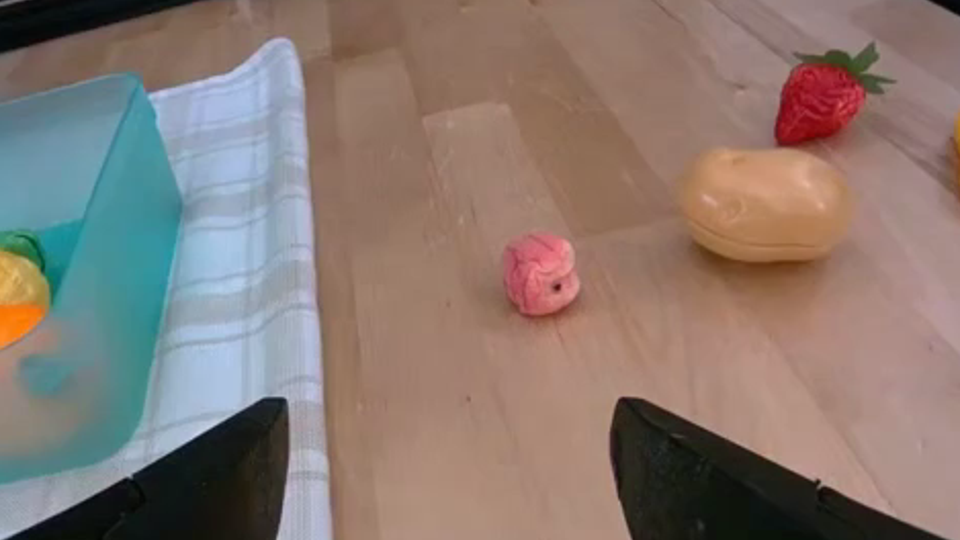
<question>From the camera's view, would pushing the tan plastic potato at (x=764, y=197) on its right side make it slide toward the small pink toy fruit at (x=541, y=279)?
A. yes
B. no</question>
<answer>A</answer>
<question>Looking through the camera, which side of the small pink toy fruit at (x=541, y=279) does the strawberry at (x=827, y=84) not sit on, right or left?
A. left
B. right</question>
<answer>A</answer>
